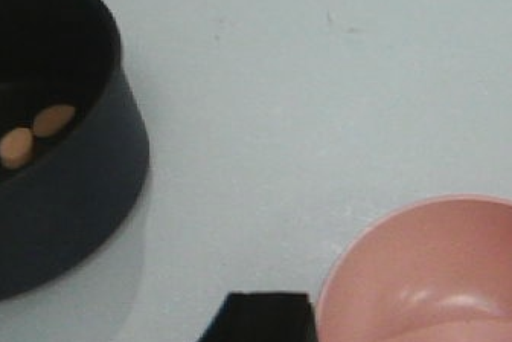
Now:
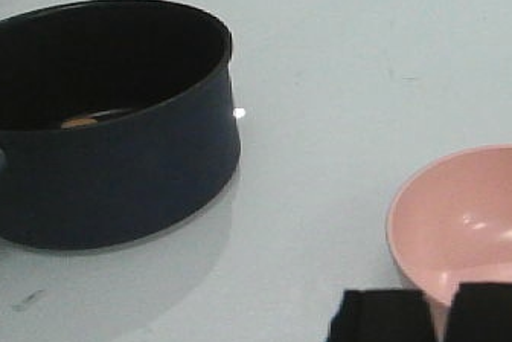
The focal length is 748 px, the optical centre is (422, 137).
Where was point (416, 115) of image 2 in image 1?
[358, 85]
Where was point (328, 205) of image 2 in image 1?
[255, 227]
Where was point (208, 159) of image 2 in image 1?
[106, 194]
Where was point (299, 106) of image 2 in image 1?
[221, 70]
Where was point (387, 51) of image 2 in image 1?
out of view
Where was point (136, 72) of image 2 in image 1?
[15, 44]
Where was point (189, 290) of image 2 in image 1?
out of view
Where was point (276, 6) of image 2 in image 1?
out of view
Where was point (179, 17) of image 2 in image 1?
out of view
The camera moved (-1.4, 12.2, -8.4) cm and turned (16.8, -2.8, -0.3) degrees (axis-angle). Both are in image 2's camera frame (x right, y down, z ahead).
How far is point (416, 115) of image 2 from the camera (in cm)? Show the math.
Same point in image 1: (358, 85)
Lens distortion: small
With the camera's turn undone = (358, 85) rotated by (-16.8, 2.8, 0.3) degrees = (394, 307)
Disparity in y = 307 - 115 = 192 px
Pixels from centre = 307 - 137 = 170 px
Depth = (focal length × move down - pixels from centre × move ahead) / disparity = (748 × 12.2 - 170 × (-8.4)) / 192 = (9125.6 - (-1428)) / 192 = 10553.6 / 192 = 55.0 cm
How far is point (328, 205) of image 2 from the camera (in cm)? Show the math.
Same point in image 1: (255, 227)
Lens distortion: small
With the camera's turn undone = (255, 227) rotated by (-16.8, 2.8, 0.3) degrees = (280, 462)
Disparity in y = 462 - 205 = 257 px
Pixels from centre = 462 - 137 = 325 px
Depth = (focal length × move down - pixels from centre × move ahead) / disparity = (748 × 12.2 - 325 × (-8.4)) / 257 = (9125.6 - (-2730)) / 257 = 11855.6 / 257 = 46.1 cm
